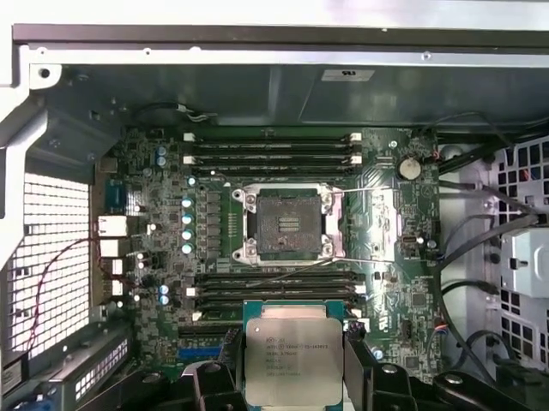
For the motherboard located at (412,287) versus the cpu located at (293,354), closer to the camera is the cpu.
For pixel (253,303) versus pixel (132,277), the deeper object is pixel (132,277).
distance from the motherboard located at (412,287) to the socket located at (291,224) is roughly 12.9 centimetres
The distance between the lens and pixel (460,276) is 33.4 centimetres.
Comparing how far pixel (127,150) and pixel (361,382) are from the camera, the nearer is pixel (361,382).
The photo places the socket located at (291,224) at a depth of 31.3 centimetres.
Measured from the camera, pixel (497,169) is 33.1 centimetres away.
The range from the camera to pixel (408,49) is 16.9 centimetres.
